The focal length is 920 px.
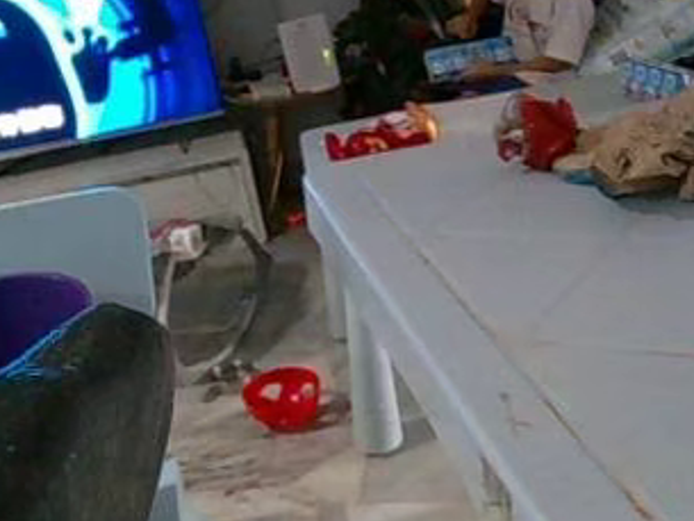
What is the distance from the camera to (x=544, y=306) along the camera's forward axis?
433 millimetres

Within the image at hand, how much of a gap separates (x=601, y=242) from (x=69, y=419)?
1.444 feet

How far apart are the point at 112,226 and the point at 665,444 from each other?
0.902 m

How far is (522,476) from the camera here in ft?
1.023

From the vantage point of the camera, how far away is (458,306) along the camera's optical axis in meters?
0.446

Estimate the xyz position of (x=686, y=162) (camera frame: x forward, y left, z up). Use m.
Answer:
(0.510, -0.188, 0.054)

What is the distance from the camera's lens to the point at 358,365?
5.045 ft

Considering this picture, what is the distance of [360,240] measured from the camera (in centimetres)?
54.5

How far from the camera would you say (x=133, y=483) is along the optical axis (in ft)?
0.289

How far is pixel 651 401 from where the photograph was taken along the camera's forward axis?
345mm

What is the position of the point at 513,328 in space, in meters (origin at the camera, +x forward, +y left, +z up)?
(0.416, -0.075, -0.031)

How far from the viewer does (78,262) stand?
1124 millimetres

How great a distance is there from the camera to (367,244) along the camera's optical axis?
539 millimetres

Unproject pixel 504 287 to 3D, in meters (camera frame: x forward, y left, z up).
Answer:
(0.457, -0.078, -0.014)

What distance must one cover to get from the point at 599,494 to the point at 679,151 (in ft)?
0.889
